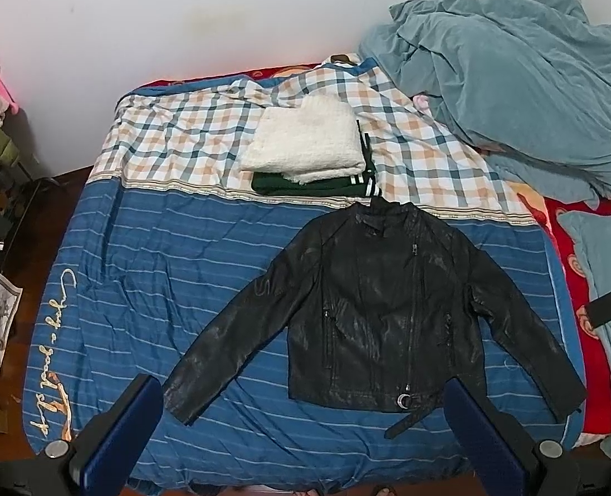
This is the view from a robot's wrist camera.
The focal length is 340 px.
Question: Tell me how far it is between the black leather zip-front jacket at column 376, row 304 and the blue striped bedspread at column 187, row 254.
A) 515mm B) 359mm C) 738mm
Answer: A) 515mm

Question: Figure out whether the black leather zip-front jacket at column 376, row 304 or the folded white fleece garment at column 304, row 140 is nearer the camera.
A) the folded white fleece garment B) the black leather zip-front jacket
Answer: B) the black leather zip-front jacket

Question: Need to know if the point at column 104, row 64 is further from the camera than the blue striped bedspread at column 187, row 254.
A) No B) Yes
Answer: B) Yes

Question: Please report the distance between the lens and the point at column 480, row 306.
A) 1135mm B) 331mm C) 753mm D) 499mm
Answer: C) 753mm

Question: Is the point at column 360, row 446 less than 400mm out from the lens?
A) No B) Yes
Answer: A) No

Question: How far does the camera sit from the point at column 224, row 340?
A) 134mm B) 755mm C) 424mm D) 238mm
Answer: B) 755mm

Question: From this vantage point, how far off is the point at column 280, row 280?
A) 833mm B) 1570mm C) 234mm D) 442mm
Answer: A) 833mm

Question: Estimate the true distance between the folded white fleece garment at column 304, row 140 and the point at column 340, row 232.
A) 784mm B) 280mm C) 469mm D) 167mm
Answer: B) 280mm

